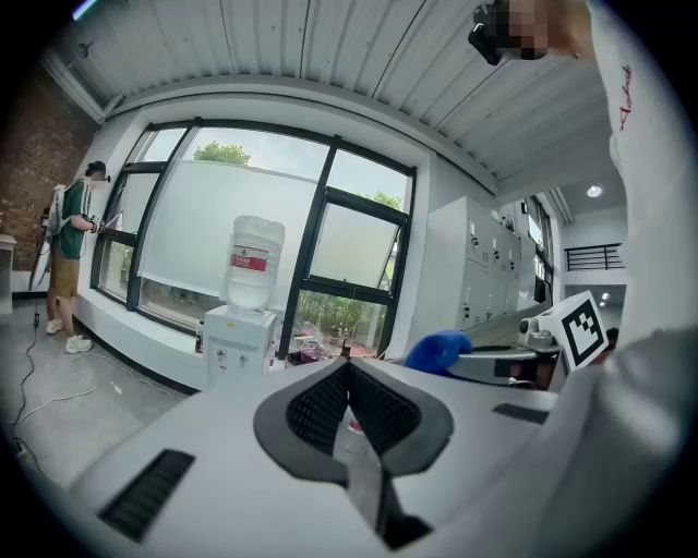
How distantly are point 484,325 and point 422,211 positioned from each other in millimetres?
1116

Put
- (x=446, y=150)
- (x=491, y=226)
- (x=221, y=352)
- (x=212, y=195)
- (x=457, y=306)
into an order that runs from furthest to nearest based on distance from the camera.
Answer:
(x=446, y=150) > (x=212, y=195) > (x=491, y=226) > (x=457, y=306) > (x=221, y=352)

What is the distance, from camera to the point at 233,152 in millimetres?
1224

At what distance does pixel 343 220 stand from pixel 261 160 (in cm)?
103.2

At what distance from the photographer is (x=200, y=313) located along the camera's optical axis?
127.3cm

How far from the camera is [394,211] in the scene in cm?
157.5

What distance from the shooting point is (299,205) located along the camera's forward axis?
140.3cm

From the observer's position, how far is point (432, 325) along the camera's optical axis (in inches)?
41.69

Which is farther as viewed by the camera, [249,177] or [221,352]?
[249,177]

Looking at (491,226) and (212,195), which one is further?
(212,195)

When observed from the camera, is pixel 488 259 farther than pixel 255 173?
No

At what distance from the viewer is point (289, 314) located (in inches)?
50.12

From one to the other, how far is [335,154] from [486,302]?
1.86 m

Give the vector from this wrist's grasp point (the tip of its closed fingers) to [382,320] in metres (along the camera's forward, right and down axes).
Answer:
(1.556, 0.342, 0.385)

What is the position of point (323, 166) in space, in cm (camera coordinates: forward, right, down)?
(136.8, -23.8, -106.9)

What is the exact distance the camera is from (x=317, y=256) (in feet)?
4.96

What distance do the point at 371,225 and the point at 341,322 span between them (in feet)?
3.40

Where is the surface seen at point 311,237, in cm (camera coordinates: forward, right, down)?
(133.9, -31.3, -35.4)

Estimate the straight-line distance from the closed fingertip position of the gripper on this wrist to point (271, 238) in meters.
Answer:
0.77

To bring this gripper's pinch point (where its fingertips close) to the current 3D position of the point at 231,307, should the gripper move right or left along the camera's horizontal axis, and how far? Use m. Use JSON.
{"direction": "left", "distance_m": 0.573}

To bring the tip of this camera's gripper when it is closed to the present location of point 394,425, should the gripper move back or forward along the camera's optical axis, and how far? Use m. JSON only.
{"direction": "back", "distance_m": 0.051}

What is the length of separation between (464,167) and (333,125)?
156.9 centimetres

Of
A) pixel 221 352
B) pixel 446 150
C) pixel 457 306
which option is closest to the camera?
pixel 221 352

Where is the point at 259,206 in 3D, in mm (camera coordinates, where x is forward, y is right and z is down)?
(1314, -811, -659)

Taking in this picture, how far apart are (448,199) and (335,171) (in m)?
1.20

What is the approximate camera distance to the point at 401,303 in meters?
1.48

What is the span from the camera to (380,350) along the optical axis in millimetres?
1567
